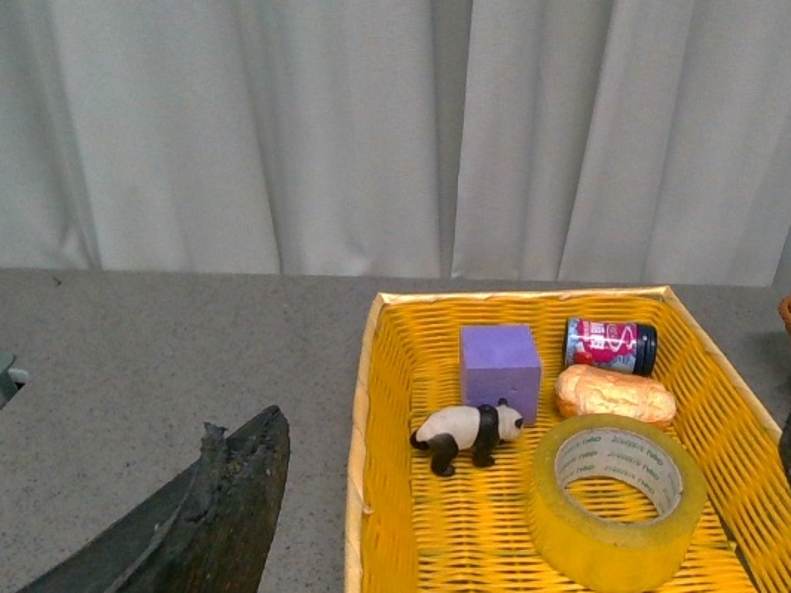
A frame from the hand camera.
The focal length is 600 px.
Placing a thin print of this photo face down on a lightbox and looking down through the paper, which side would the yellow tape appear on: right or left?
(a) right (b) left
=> (b) left
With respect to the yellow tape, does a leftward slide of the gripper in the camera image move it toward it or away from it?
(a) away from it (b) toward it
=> (a) away from it
